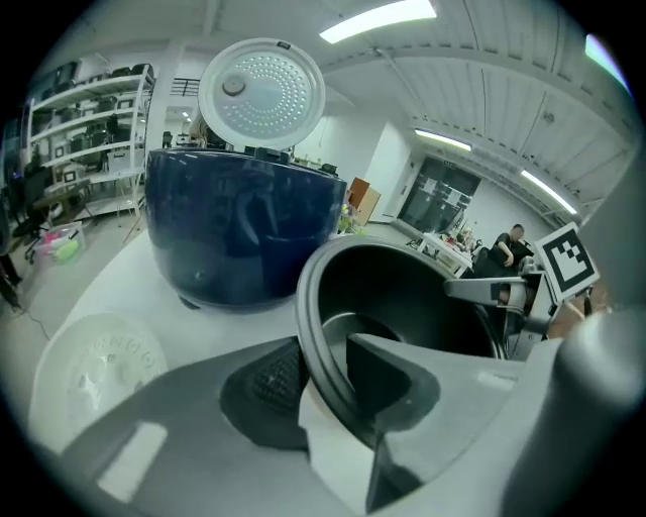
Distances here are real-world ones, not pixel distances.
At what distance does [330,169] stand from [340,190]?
320.1cm

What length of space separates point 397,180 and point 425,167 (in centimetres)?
137.0

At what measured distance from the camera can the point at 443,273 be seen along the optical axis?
0.606 feet

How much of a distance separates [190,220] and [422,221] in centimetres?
540.1

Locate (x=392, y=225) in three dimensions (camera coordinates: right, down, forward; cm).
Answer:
(227.8, -117.4, 479.3)

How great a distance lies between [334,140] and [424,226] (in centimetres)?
362.8

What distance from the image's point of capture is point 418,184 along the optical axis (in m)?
4.081

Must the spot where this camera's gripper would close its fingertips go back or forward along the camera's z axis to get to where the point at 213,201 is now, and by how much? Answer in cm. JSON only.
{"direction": "back", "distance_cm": 2.1}

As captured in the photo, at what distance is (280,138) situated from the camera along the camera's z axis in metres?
0.279

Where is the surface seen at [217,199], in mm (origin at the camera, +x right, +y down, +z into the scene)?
(-73, -42, 89)

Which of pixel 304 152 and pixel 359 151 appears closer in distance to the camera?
pixel 359 151

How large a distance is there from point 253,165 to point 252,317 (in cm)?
20.7

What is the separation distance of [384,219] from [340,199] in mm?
4820

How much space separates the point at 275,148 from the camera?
0.921ft

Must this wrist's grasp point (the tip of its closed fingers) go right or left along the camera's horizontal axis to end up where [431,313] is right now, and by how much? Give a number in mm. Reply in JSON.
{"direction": "right", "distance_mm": 135}

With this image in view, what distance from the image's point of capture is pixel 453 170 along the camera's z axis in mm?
3211

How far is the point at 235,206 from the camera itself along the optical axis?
0.315ft

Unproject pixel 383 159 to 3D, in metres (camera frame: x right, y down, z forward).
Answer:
(1.292, -2.231, 2.860)

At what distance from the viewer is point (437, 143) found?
2742 mm

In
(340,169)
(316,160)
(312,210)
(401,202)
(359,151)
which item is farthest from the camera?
(401,202)

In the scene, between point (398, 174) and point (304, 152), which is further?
point (304, 152)

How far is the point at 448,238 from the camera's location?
1637 mm

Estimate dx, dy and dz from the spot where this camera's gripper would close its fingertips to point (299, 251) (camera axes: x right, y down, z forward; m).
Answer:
(-0.032, -0.062, 0.037)

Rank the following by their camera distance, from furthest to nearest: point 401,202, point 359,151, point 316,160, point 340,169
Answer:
point 401,202 > point 316,160 > point 340,169 > point 359,151

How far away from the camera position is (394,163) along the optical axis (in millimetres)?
3131

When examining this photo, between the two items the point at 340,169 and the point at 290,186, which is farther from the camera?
the point at 340,169

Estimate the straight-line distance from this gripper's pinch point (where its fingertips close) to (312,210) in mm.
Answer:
102
